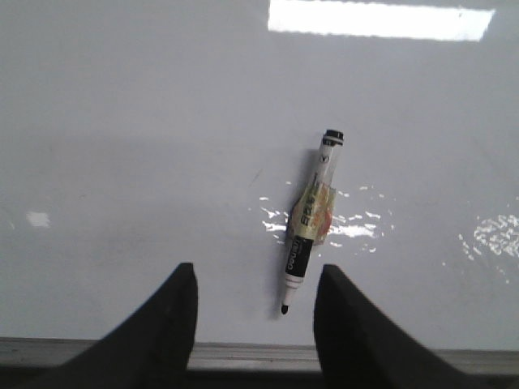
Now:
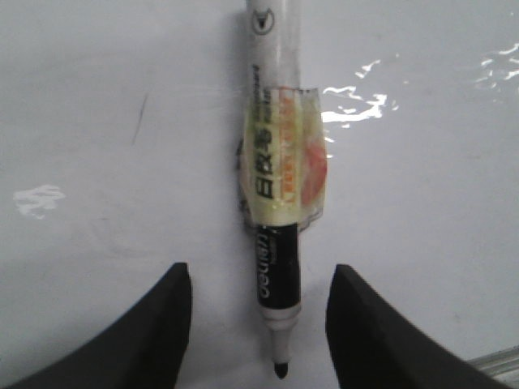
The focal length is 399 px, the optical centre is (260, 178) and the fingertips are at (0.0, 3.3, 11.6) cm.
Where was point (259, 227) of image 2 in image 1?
[297, 236]
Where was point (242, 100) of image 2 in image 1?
[302, 184]
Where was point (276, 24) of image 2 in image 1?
[328, 161]
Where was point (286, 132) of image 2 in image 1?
[321, 201]
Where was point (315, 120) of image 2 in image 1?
[332, 201]
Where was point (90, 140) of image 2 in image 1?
[231, 179]
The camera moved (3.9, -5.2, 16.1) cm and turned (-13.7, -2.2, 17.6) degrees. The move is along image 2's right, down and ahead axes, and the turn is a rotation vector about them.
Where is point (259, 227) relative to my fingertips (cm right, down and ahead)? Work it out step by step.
In image 1: (297, 236)
Lens distortion: small
Without the rotation = (297, 236) rotated by (13.7, 2.2, -17.6) degrees = (313, 125)
Parallax in y = 125 - 227 = -102 px
Pixels from centre = 125 - 178 = -53 px
Depth = (focal length × move down - pixels from centre × move ahead) / parallax = (399 × (-5.2) - (-53) × 16.1) / (-102) = (-2074.8 - (-853.3)) / (-102) = -1221.5 / (-102) = 12.0 cm
Right of the camera = (x - centre x) × depth / focal length = (259 - 260) × 12.0 / 399 = 0.0 cm
Down from the camera = (y - centre y) × depth / focal length = (227 - 178) × 12.0 / 399 = 1.5 cm
From the fingertips = (right, down, depth) - fingertips = (0.0, 1.5, 12.0) - (0.0, 3.3, 11.6) = (0.0, -1.8, 0.4) cm
If I closed now, would that point be between the fingertips? maybe
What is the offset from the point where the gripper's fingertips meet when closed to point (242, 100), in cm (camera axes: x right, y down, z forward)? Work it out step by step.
In image 1: (302, 184)
Lens distortion: small
Without the rotation = (302, 184) rotated by (13.7, 2.2, -17.6) degrees = (304, 72)
Parallax in x = 304 - 242 = 62 px
Pixels from centre = 304 - 260 = 44 px
Depth = (focal length × move right - pixels from centre × move ahead) / parallax = (399 × 3.9 - 44 × 16.1) / 62 = (1556.1 - 708.4) / 62 = 847.7 / 62 = 13.7 cm
Right of the camera = (x - centre x) × depth / focal length = (242 - 260) × 13.7 / 399 = -0.6 cm
Down from the camera = (y - centre y) × depth / focal length = (100 - 178) × 13.7 / 399 = -2.7 cm
From the fingertips = (right, down, depth) - fingertips = (-0.6, -2.7, 13.7) - (0.0, 3.3, 11.6) = (-0.6, -6.0, 2.1) cm
If I closed now, would that point be between the fingertips? no
